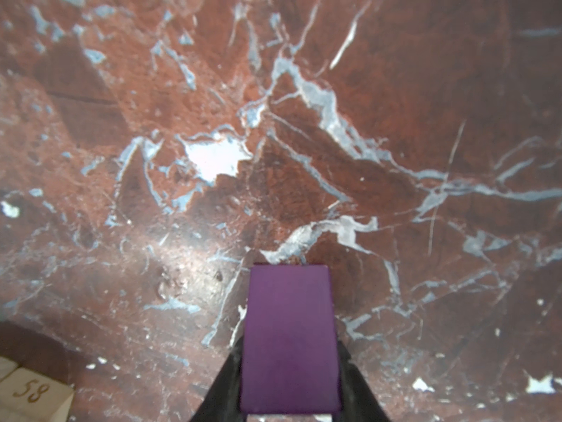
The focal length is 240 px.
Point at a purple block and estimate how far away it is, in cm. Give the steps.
Location: (289, 362)
Edges: (243, 339), (336, 339)
Size in pixels = 336 - 243 = 93 px
Real size ~ 3.0 cm
Distance from the camera = focal length * real size / size in pixels = 240 * 3.0 / 93 = 7.7 cm
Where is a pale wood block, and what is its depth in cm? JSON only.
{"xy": [26, 391], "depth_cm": 9.5}
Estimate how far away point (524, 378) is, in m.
0.099
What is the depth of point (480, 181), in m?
0.082
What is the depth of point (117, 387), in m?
0.103
